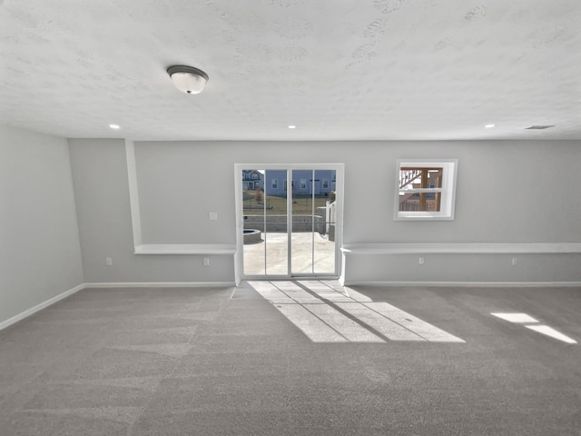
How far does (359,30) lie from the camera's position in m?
1.18

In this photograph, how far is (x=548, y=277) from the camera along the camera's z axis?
397cm

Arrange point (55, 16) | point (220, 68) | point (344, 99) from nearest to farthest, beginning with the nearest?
point (55, 16), point (220, 68), point (344, 99)

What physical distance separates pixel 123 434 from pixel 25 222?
10.1 ft

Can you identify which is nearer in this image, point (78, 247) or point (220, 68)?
point (220, 68)

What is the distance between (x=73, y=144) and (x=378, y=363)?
5122mm

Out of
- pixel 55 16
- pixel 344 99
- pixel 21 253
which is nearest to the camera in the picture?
pixel 55 16

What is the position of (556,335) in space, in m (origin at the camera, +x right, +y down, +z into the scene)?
(2.98, 1.32, 2.66)

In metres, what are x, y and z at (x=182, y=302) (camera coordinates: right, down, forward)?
(-1.60, 1.24, 3.51)

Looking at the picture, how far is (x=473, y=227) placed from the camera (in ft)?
13.5

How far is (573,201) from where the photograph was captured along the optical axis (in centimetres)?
398

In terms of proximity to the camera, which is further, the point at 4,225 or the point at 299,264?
the point at 299,264

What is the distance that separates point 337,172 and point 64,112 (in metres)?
3.56

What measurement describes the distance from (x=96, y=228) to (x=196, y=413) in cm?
351

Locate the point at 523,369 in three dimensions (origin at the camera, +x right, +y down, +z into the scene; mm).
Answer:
(2122, 1378, 2164)

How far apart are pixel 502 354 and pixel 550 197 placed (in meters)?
3.26

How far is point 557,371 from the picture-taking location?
6.98ft

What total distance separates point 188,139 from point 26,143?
1945 millimetres

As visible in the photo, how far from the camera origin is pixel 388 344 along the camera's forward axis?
254 cm

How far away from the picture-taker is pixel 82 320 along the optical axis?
3021 mm

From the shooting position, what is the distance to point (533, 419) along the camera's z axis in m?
1.70

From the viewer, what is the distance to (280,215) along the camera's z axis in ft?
13.9

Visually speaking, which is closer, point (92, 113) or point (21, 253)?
point (92, 113)
